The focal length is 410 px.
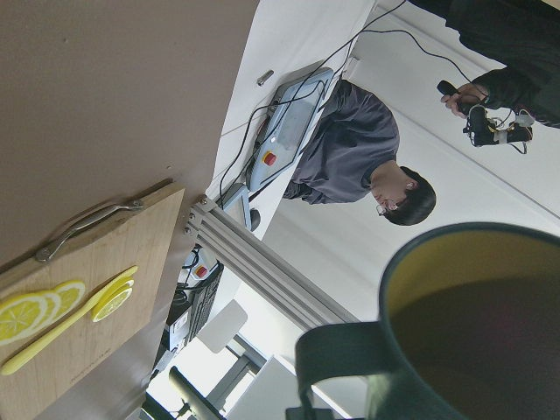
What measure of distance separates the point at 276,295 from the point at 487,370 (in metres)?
0.381

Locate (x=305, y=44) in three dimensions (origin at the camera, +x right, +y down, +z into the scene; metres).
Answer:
(0.051, -0.338, 0.818)

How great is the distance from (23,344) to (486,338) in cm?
42.7

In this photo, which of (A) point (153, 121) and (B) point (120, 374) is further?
(B) point (120, 374)

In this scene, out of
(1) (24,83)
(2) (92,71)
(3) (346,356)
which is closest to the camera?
(3) (346,356)

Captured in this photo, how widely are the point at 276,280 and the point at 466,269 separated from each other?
384 millimetres

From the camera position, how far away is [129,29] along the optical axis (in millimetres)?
294

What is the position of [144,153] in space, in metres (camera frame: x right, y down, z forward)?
(-0.136, -0.059, 0.408)

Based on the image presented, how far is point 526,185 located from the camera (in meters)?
2.209

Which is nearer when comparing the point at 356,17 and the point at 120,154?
the point at 120,154

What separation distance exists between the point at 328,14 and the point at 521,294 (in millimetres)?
779

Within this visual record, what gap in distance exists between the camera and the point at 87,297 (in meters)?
0.459

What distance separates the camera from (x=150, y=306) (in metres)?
0.655

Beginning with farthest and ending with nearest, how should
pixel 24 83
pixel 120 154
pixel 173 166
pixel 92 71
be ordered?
pixel 173 166 → pixel 120 154 → pixel 92 71 → pixel 24 83

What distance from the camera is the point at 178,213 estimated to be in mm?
547

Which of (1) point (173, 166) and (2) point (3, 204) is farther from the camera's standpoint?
(1) point (173, 166)

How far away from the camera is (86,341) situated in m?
0.534

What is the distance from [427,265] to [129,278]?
1.407 feet

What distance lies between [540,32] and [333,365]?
4.110 ft

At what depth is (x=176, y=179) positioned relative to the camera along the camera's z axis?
496mm

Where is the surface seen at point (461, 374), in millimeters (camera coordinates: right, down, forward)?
(83, 74, 186)

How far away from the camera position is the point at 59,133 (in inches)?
11.89

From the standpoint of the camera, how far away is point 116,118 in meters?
0.342
